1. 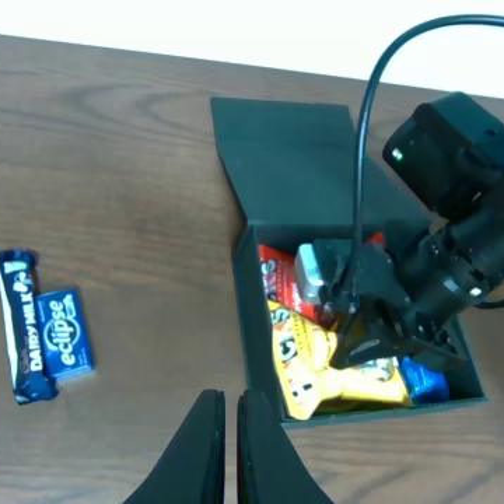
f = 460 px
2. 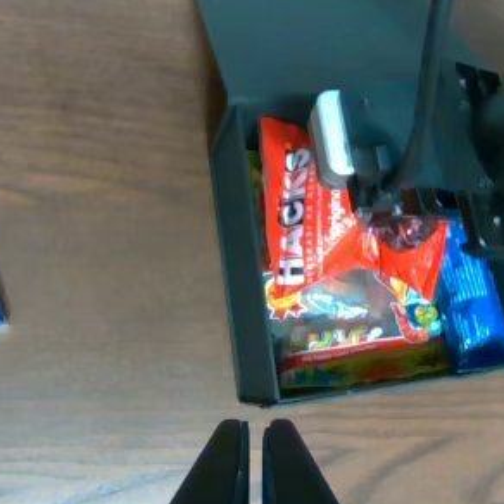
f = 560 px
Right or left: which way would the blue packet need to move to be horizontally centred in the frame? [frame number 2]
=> Left
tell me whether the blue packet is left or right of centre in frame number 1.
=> Left
